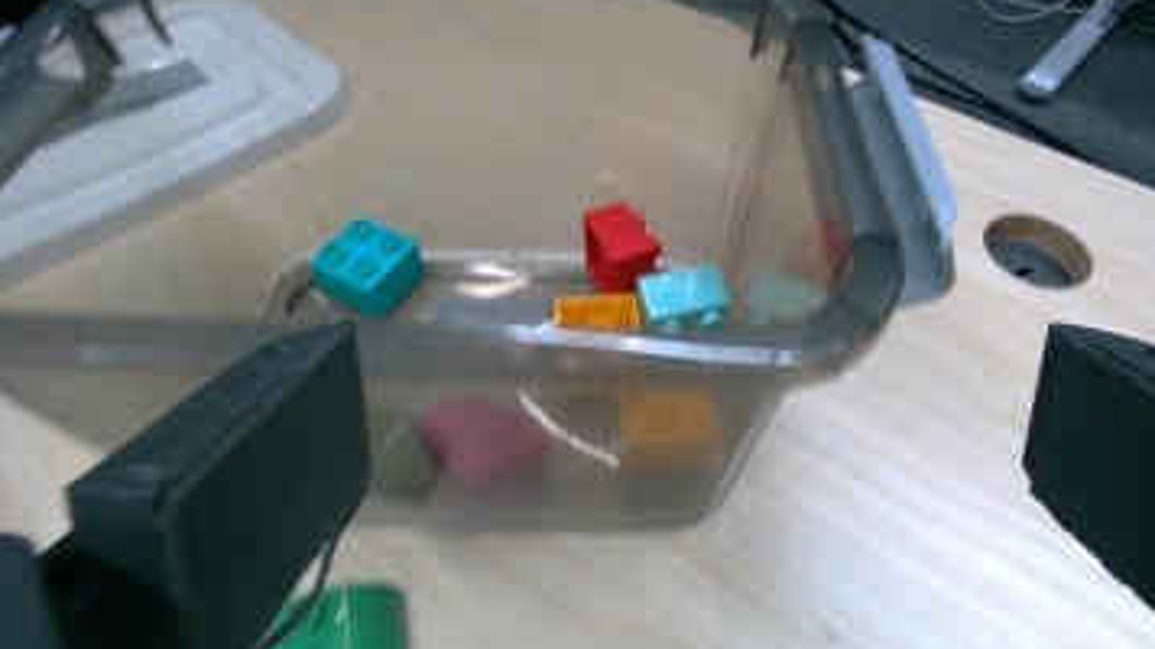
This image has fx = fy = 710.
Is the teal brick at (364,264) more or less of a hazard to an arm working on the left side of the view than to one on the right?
more
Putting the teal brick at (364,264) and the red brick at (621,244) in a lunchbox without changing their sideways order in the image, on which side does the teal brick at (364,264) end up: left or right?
left
